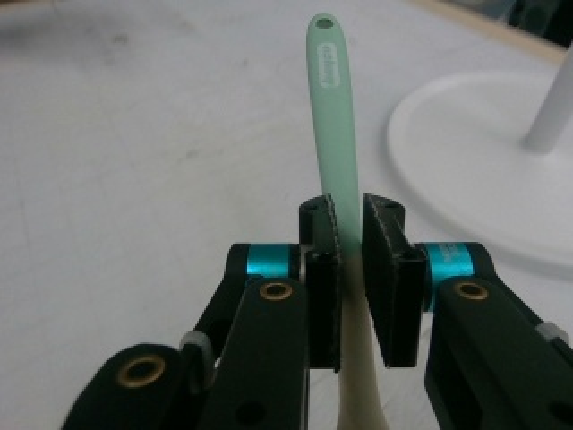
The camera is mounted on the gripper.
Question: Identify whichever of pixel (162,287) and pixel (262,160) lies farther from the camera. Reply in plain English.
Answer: Pixel (262,160), it's more distant.

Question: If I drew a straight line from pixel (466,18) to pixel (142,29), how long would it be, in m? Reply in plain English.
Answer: Roughly 0.375 meters in a straight line.

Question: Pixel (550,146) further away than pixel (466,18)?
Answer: no

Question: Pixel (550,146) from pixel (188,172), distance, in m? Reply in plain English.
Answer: That's roughly 0.244 meters.

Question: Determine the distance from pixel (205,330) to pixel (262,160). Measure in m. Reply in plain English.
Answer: My estimate is 0.217 meters.

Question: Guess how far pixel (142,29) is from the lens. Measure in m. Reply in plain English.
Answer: That's 0.451 meters.

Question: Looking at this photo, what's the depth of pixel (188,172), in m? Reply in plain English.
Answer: It's 0.272 meters away.

